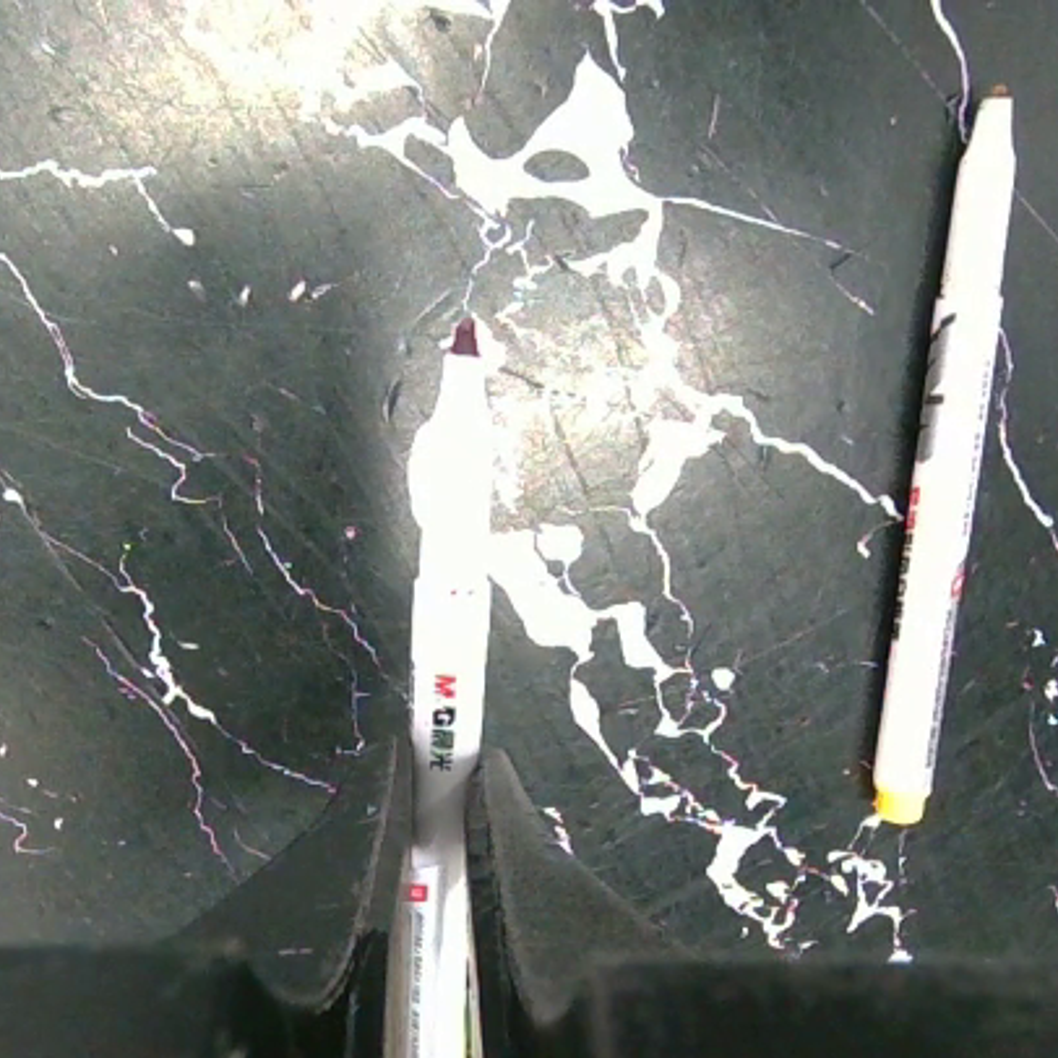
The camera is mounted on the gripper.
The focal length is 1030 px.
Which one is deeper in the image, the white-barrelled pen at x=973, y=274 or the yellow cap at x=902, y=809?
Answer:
yellow cap
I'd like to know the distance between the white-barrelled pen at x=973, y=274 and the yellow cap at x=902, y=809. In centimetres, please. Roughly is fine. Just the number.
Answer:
10
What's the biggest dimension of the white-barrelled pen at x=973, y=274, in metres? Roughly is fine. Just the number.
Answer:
0.13
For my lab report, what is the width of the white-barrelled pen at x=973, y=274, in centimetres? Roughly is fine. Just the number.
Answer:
1
